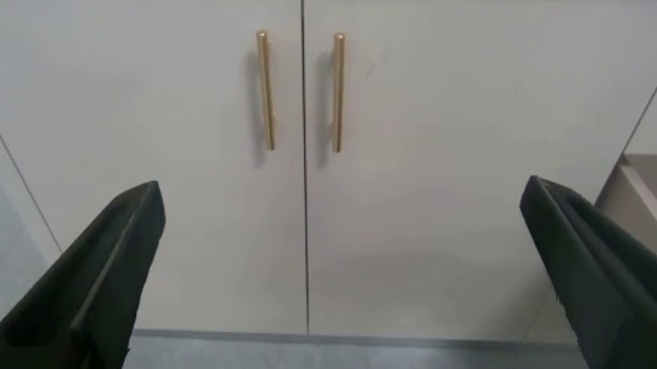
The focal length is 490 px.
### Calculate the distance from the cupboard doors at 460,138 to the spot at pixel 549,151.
10.6 cm

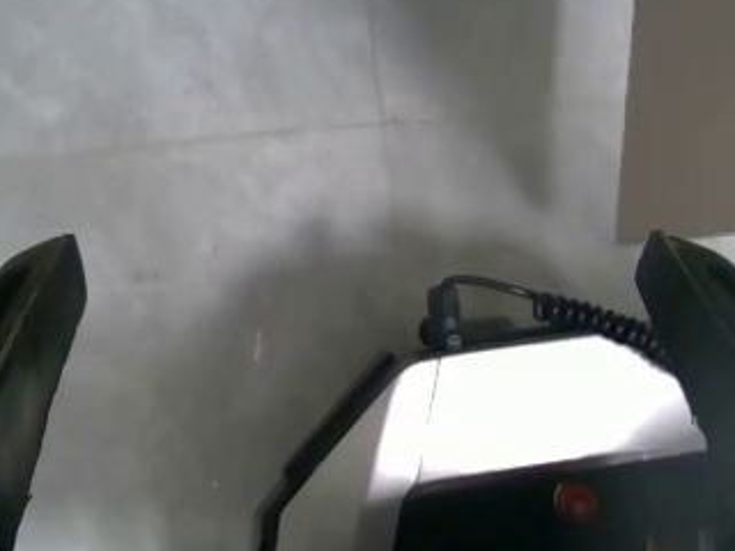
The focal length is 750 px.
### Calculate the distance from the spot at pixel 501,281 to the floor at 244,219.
27.2 cm

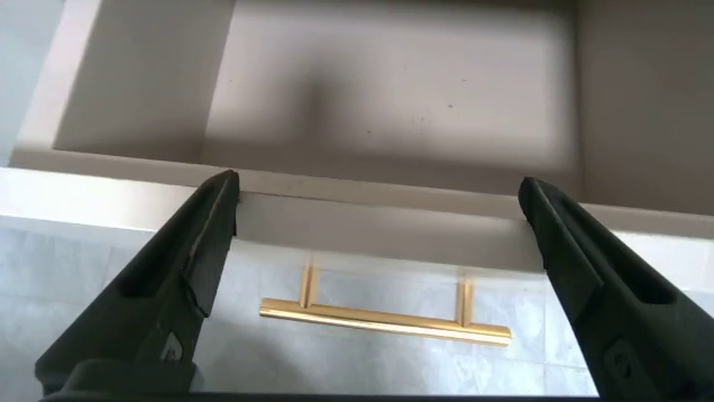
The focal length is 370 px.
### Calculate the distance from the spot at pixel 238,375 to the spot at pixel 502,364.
43.3 cm

